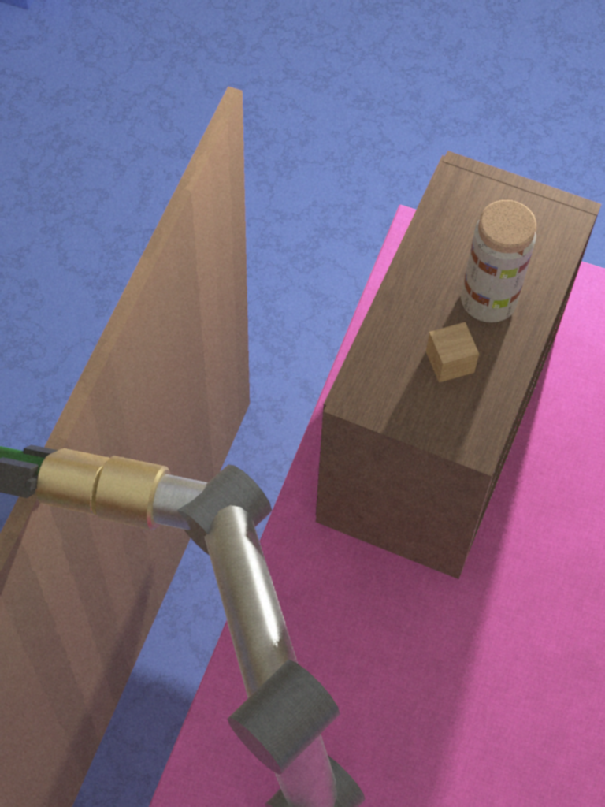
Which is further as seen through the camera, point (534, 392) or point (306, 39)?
point (306, 39)

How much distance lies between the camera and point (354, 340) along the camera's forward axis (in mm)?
1521

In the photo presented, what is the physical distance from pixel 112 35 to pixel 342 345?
1.470m

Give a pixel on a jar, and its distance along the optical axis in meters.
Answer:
(499, 261), 1.428 meters

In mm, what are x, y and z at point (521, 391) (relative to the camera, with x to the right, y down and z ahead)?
(226, -13, 1497)

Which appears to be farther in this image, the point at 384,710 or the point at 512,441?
the point at 512,441

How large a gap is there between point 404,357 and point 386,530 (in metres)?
0.249

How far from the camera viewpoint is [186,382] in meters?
2.112

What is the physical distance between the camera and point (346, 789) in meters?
1.435

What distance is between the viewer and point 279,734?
4.146ft

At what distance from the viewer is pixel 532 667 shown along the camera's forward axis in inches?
65.06

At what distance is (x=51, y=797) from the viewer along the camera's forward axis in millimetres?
2143

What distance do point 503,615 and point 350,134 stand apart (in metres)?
1.498

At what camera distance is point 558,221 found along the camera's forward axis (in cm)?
159.8

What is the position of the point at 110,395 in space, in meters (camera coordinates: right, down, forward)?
(-0.232, -0.010, 1.754)

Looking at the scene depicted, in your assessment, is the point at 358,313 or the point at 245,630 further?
the point at 358,313

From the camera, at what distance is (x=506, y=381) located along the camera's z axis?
150.2cm

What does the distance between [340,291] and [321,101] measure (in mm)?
463
